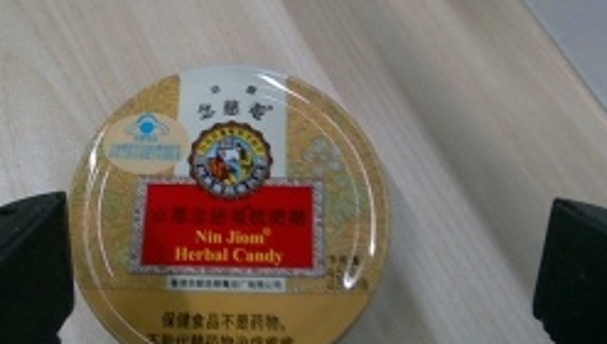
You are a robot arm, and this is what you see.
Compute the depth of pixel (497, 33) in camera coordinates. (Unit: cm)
16.0 centimeters.

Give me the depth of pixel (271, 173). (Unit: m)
0.117 meters.

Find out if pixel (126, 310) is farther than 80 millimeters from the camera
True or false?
True.

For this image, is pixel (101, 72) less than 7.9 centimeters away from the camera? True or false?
False.

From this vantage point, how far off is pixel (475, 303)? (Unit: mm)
136 millimeters.

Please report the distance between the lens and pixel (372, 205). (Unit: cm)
11.7 centimeters.

